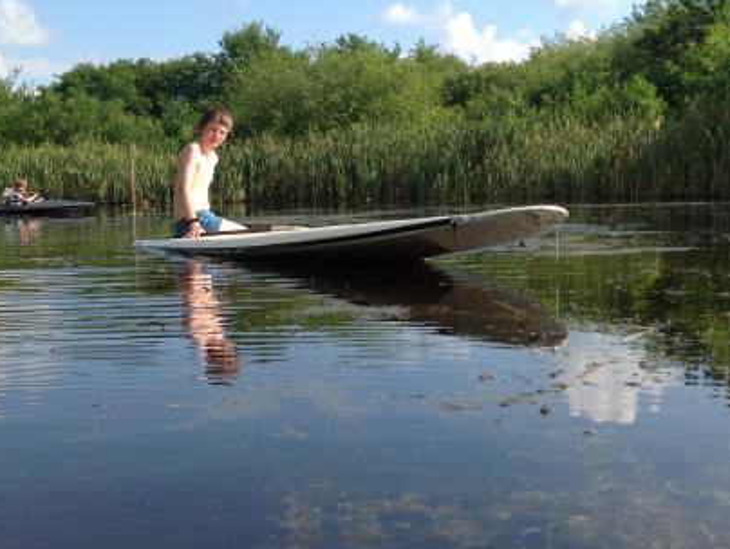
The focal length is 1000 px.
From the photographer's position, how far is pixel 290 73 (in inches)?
1768

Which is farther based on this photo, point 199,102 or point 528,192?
point 199,102

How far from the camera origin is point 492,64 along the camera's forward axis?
2365 inches

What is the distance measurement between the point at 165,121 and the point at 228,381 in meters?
55.8

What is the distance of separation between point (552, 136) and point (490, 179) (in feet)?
5.30

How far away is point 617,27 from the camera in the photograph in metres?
59.0

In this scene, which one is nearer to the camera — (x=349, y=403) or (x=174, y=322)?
(x=349, y=403)

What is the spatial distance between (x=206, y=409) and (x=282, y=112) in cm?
4184

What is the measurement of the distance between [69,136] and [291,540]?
51105 mm

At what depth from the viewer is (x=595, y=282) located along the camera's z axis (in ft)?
23.7

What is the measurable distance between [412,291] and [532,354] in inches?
95.1

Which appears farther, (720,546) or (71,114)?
(71,114)

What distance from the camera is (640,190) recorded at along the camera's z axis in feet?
67.9

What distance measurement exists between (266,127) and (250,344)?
41259 mm

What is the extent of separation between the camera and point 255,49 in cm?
6364

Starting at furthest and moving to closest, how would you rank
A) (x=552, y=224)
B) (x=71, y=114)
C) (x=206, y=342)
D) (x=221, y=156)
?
(x=71, y=114) → (x=221, y=156) → (x=552, y=224) → (x=206, y=342)

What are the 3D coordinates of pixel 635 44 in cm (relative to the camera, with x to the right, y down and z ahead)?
(1153, -986, 4326)

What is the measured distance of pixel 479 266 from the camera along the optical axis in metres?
8.56

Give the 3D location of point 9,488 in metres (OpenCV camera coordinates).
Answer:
(-0.95, 0.57, 2.63)

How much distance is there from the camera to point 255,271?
8453 millimetres

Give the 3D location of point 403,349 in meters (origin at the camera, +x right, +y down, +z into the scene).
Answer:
(0.18, 0.35, 4.64)

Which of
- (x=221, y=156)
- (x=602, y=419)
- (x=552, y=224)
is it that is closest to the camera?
(x=602, y=419)

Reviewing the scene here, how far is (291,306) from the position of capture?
6217 mm
